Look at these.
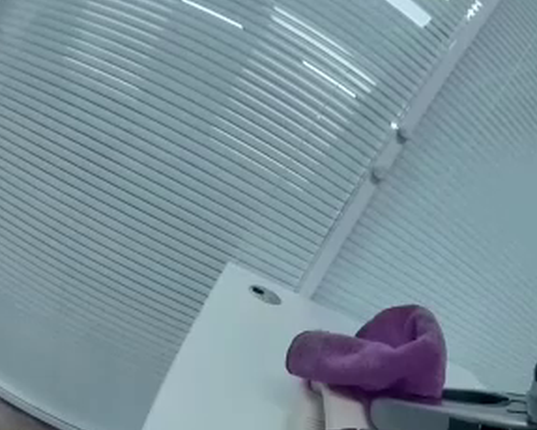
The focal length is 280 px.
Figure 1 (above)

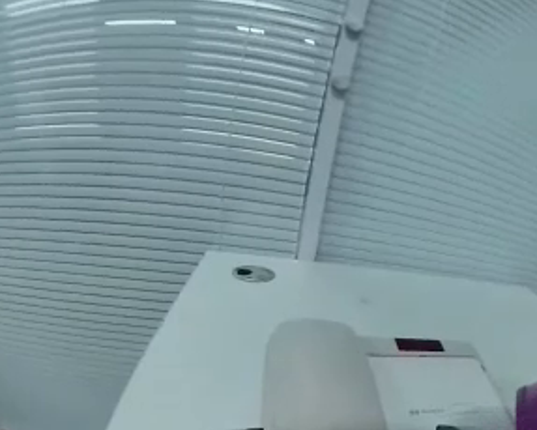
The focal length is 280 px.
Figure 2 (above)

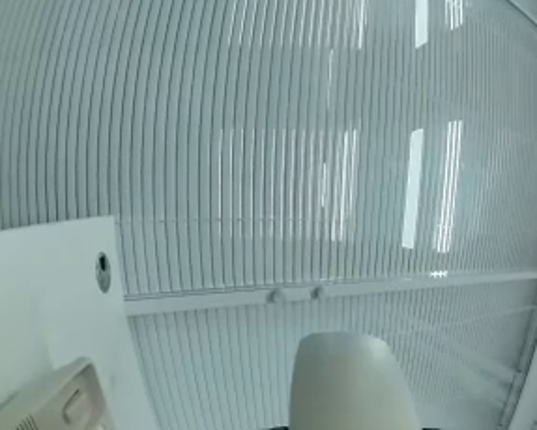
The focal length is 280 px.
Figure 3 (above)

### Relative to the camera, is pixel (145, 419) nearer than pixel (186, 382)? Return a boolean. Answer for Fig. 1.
false

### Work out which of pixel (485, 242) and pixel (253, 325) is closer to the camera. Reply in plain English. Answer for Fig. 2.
It looks like pixel (253, 325) is nearer.

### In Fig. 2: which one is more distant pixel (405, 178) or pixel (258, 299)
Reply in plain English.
That would be pixel (405, 178).

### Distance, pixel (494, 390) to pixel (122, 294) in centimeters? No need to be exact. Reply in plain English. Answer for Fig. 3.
Approximately 146 cm.

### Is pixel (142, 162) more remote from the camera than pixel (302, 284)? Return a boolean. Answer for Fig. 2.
true

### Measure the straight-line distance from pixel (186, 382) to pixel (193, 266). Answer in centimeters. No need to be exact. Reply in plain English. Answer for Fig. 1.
Best guess: 42 cm.

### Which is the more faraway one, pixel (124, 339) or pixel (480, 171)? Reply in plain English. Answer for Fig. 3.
Pixel (480, 171).

